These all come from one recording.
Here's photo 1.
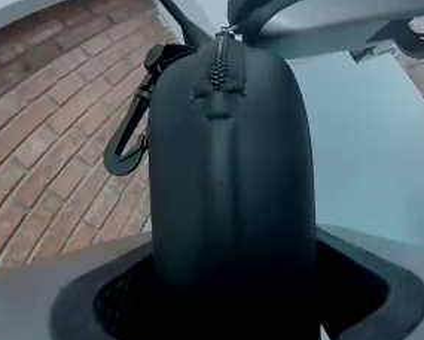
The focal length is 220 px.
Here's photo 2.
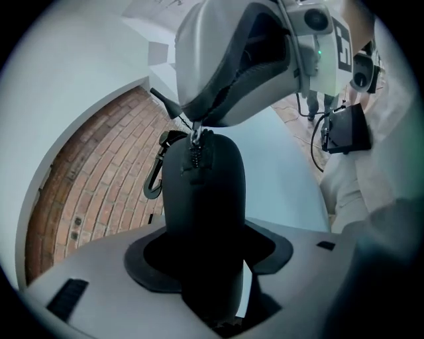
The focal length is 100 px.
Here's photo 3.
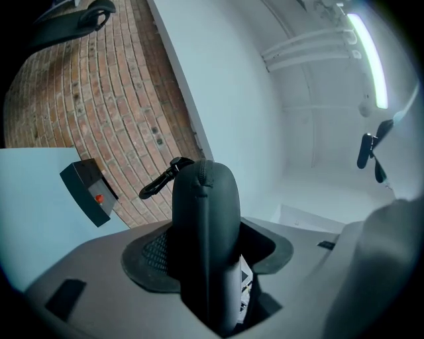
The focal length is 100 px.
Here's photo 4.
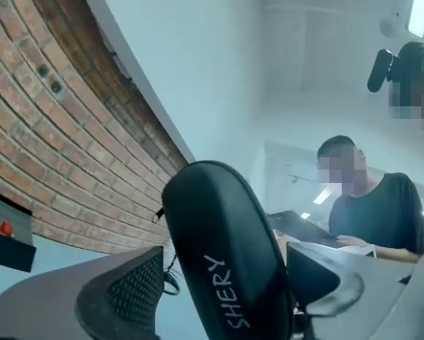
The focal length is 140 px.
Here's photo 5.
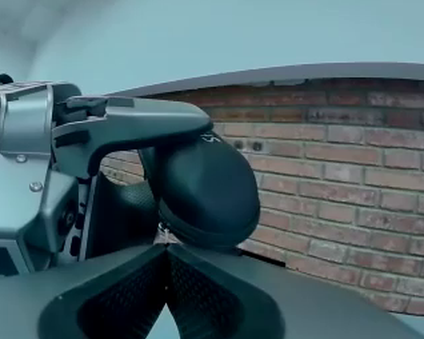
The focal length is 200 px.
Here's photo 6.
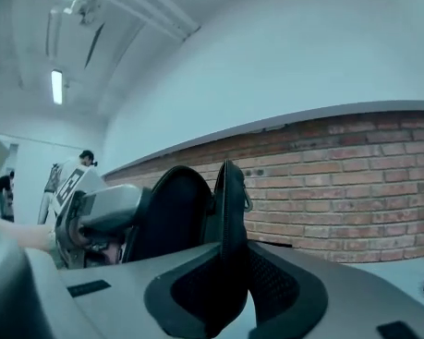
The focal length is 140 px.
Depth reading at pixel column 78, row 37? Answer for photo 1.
approximately 59.2 centimetres

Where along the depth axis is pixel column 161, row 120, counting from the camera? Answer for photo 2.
approximately 81.5 centimetres

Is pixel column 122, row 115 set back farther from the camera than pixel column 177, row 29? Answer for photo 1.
no

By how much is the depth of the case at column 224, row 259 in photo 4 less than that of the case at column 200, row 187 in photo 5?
2.7 centimetres

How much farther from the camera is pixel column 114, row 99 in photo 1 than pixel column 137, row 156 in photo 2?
12.5 centimetres

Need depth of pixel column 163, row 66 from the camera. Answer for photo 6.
approximately 160.5 centimetres

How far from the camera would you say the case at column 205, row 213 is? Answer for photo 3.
approximately 7.4 centimetres

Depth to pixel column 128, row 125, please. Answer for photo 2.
approximately 54.5 centimetres

